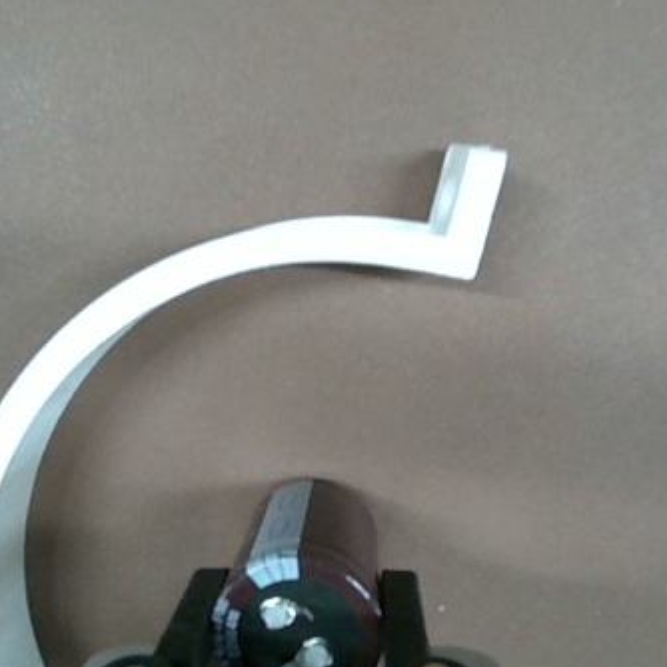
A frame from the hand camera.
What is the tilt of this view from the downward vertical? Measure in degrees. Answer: About 6 degrees.
